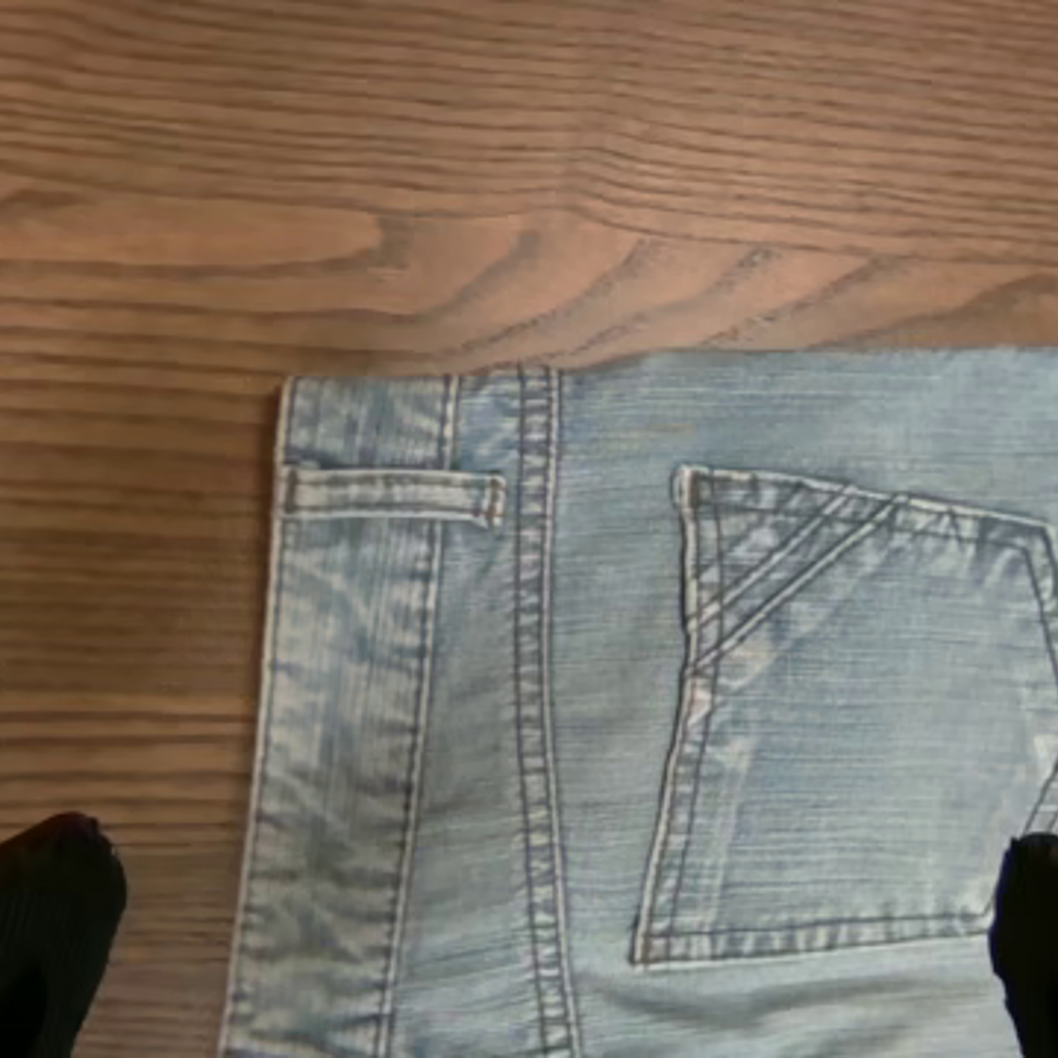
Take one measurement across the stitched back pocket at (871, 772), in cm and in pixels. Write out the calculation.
True size ≈ 12.6 cm
Opposite edges: (856, 946), (895, 498)
Size in pixels = √((895 - 856)² + (946 - 498)²) = 450 px
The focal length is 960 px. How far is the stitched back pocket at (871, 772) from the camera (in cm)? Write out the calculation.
Distance = focal length · true size / size in pixels = 960 · 12.6 / 450 = 26.9 cm
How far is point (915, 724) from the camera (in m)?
0.266
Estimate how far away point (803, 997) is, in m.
0.265
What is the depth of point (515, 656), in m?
0.249
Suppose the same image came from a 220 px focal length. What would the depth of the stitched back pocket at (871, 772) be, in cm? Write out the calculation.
Distance = focal length · true size / size in pixels = 220 · 12.6 / 450 = 6.2 cm
